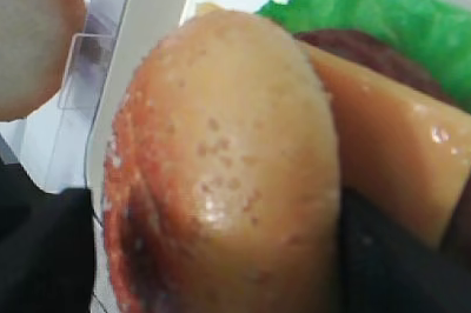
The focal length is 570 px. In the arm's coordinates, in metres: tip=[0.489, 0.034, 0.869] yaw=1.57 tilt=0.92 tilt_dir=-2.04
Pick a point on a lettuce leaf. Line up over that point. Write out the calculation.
Lettuce leaf: at (439, 35)
Going straight down, the gripper lands at: (207, 224)
Error right in the image ≈ 0.018 m
Error up in the image ≈ 0.044 m
Image right, in the arm's axes = (cos(yaw), sin(yaw)) = (cos(1.57), sin(1.57)) = (0.001, 1.000)
Image up, in the arm's axes = (-sin(yaw), cos(yaw)) = (-1.000, 0.001)
Move = error right × image right + error up × image up = 0.018 × (0.001, 1.000) + 0.044 × (-1.000, 0.001) = (-0.044, 0.018) m
New position = tip + move = (0.489, 0.034) + (-0.044, 0.018) = (0.445, 0.052) m
Distance to move = √((-0.044)² + 0.018²) = 0.048 m
Lined up before the move (within 0.02 m)? 0.048 ≥ 0.02, so no
